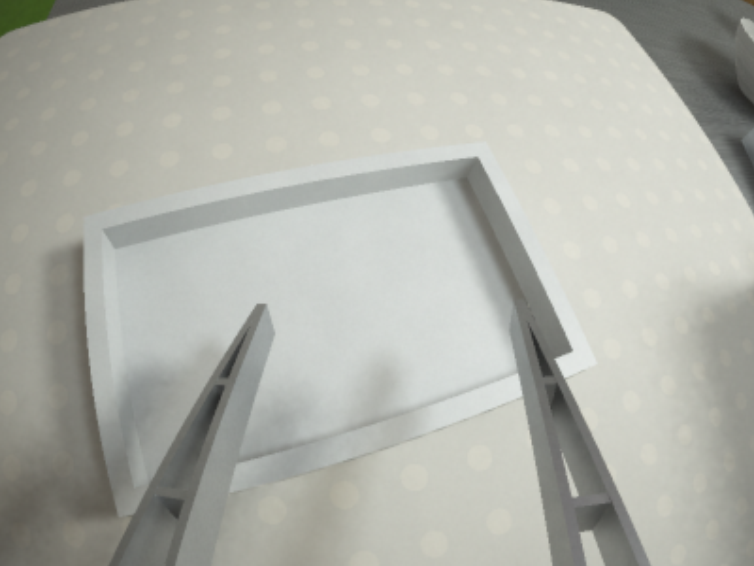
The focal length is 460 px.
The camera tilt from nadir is 27°.
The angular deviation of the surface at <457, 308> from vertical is 90°.
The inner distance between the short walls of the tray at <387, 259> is 15 cm.
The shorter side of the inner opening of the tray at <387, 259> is 9 cm.
